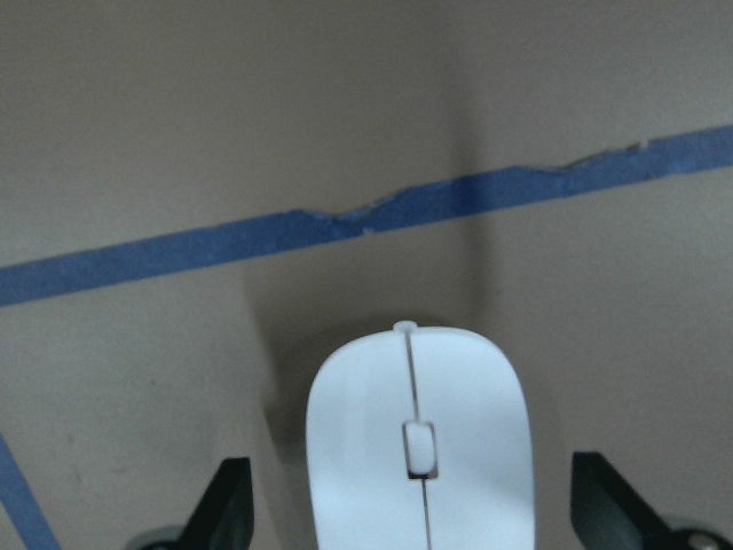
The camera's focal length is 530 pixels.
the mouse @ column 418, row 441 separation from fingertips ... 34 mm.
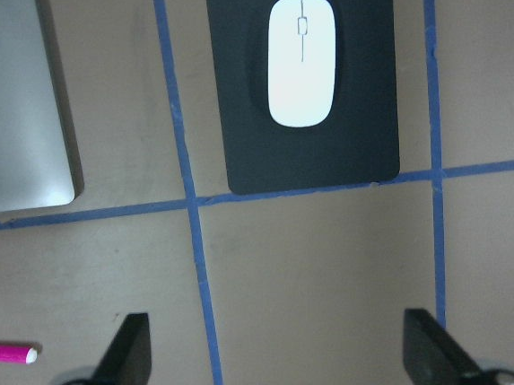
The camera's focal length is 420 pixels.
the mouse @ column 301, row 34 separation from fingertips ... 263 mm.
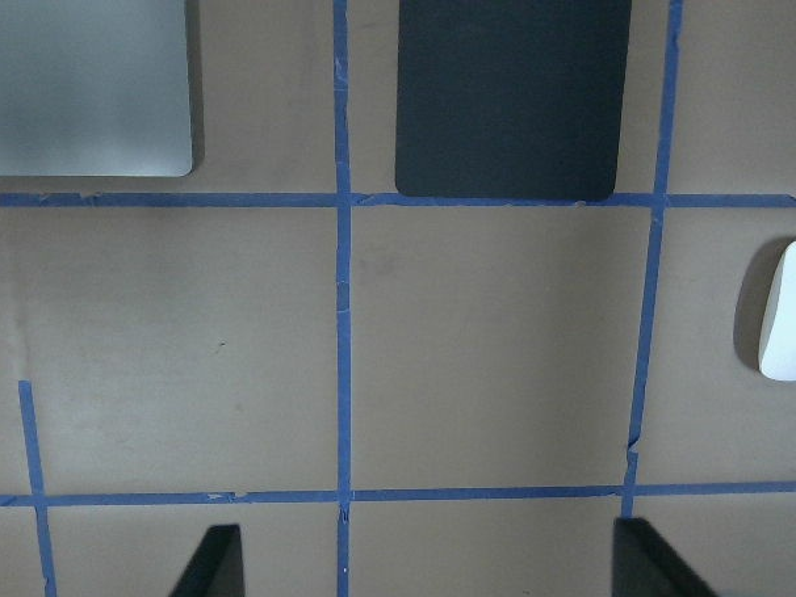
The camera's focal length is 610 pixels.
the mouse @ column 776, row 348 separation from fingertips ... 431 mm.
